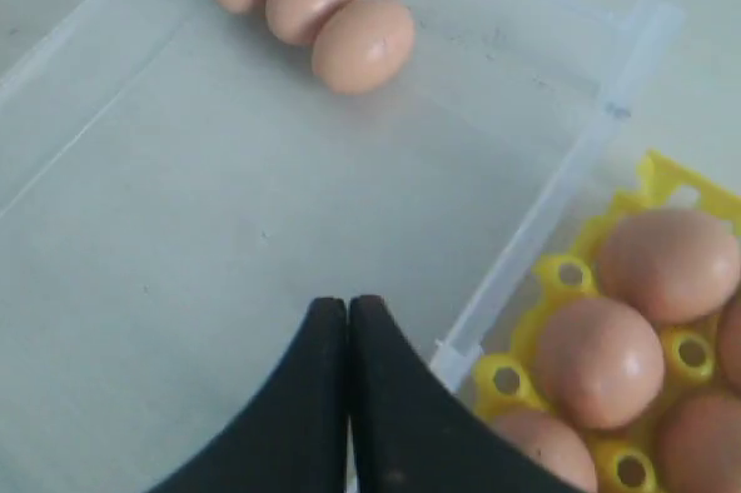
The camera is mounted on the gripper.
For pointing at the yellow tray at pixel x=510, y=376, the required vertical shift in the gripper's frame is down.
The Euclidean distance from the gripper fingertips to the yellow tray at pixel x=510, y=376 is 14.2 cm.
